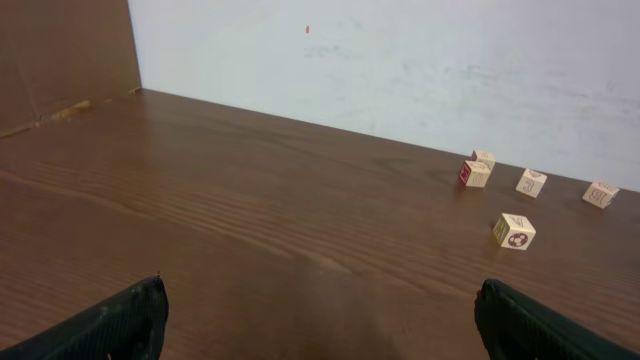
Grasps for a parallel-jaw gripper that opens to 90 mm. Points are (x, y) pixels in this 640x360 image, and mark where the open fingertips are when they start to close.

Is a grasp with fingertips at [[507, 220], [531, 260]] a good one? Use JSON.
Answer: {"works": true}

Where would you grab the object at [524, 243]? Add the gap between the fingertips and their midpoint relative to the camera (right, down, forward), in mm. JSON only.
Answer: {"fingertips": [[485, 217], [515, 259]], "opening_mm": 75, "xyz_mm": [214, 67, 391]}

